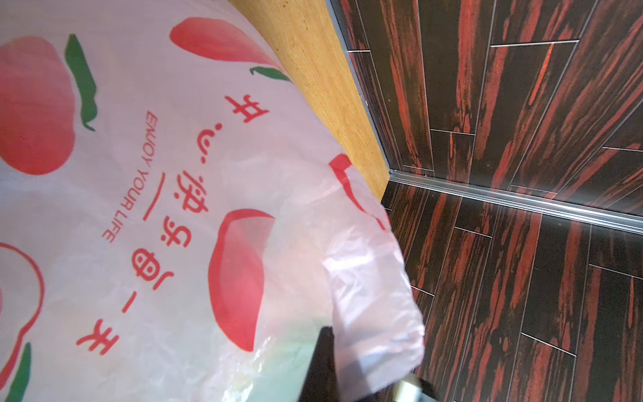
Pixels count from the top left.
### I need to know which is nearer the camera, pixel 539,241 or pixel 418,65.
Pixel 418,65.

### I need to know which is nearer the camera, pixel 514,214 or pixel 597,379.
Pixel 597,379.

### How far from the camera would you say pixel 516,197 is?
70.4 cm.

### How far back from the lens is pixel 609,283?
56.1 cm.

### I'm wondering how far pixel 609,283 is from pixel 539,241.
16.4 cm.

